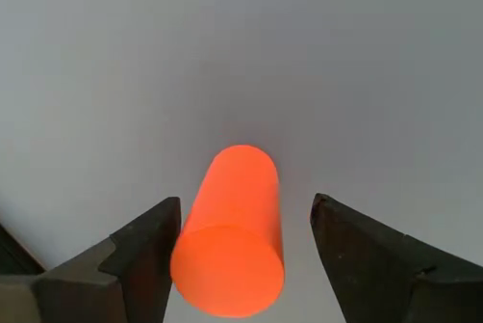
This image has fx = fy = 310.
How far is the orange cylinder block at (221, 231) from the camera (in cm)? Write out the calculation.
True span ~ 2.7 cm
Edges: (181, 231), (279, 231)
Apparent span = 279 - 181 = 98 px
Depth = focal length * true span / apparent span = 310 * 2.7 / 98 = 8.5 cm
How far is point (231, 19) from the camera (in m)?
0.128
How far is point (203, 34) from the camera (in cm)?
13.2
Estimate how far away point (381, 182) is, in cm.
14.2
